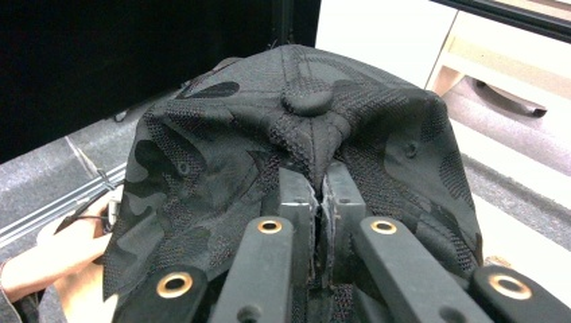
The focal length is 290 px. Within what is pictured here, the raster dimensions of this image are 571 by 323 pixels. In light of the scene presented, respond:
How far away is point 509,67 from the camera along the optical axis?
3.784 ft

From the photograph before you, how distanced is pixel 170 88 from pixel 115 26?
1.408ft

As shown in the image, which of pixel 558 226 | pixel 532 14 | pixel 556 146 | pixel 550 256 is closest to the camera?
pixel 550 256

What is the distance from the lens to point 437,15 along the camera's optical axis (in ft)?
3.80

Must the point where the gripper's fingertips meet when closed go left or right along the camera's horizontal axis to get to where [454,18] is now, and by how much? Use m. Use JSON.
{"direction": "right", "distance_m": 0.662}

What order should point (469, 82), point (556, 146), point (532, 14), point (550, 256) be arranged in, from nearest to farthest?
point (550, 256), point (532, 14), point (556, 146), point (469, 82)

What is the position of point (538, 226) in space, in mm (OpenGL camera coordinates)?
(1024, -266, -1175)

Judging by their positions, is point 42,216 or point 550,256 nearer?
point 550,256

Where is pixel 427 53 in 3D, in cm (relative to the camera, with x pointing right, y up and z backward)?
(62.7, 47.6, -128.0)

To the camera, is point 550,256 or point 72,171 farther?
point 72,171

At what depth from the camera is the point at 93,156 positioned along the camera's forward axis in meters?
1.43

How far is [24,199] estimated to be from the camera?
127.4 cm

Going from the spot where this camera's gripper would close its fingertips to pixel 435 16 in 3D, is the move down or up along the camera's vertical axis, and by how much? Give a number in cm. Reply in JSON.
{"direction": "up", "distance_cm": 58.5}

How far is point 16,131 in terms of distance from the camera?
3.920 feet

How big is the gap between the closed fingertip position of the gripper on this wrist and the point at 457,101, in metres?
1.89

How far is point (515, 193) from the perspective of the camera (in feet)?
4.20

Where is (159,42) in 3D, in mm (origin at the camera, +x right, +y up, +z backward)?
(-596, 565, -1383)

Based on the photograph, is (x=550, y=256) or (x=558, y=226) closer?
(x=550, y=256)

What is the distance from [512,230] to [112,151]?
1587mm

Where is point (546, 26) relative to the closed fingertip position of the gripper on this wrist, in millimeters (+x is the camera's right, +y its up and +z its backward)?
(680, 363, -656)

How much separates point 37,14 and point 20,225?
0.83 metres

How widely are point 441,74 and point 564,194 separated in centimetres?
74.3

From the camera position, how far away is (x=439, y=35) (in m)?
1.20

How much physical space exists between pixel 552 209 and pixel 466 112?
633 millimetres

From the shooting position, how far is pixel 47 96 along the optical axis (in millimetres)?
1190

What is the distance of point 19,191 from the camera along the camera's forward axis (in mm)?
1301

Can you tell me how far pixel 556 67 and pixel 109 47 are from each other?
5.751 feet
